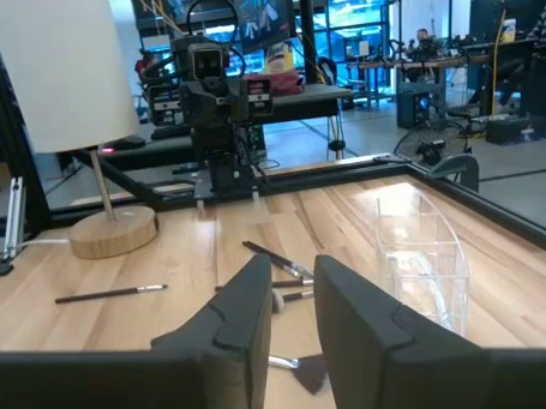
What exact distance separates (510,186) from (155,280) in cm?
294.5

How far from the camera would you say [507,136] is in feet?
12.334

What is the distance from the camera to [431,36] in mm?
4123

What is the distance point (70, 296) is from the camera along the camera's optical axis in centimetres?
47.5

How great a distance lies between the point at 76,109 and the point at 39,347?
28.8 centimetres

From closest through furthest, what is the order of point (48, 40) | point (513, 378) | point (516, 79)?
point (513, 378), point (48, 40), point (516, 79)

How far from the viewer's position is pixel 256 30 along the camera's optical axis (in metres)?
1.305

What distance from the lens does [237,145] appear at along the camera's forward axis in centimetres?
70.9

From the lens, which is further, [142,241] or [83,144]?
[142,241]

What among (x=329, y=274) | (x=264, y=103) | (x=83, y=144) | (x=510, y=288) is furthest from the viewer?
(x=264, y=103)

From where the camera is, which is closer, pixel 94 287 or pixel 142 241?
pixel 94 287

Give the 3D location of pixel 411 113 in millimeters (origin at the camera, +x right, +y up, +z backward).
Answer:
(1475, 978, -4211)

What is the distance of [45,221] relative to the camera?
709mm

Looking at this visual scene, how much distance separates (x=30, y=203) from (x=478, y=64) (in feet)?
14.772

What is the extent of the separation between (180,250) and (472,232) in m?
0.406

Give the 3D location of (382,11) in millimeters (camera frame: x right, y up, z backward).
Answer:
(1217, 2158, -4367)

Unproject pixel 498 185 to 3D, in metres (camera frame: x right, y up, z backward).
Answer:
(1.622, 0.138, -2.840)

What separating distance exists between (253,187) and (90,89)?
34.0cm

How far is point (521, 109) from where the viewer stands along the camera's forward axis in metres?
3.936

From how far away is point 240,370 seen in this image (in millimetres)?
51

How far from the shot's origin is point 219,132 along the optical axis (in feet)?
2.263

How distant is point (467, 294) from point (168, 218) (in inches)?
19.40
